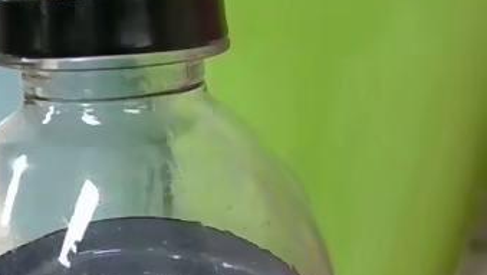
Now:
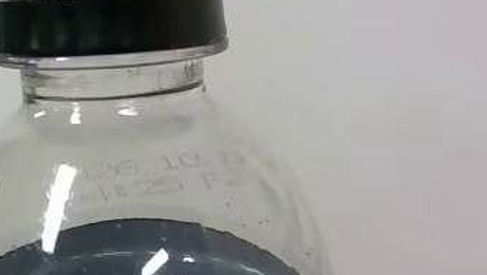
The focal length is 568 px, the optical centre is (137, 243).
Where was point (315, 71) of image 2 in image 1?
out of view
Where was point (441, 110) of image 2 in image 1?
out of view
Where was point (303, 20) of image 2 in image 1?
out of view
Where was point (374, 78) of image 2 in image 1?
out of view
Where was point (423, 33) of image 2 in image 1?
out of view
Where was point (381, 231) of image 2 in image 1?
out of view
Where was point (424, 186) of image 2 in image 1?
out of view
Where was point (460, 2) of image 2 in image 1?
out of view
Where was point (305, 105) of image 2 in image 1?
out of view
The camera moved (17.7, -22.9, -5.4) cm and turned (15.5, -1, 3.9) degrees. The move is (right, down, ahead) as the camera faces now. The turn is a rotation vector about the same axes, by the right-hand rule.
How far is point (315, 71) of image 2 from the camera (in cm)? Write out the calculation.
Same point in image 1: out of view, so can't triangulate
Depth by eye ≈ 31.3 cm
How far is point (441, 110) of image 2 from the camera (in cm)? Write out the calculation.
Same point in image 1: out of view, so can't triangulate
Depth by eye ≈ 29.6 cm
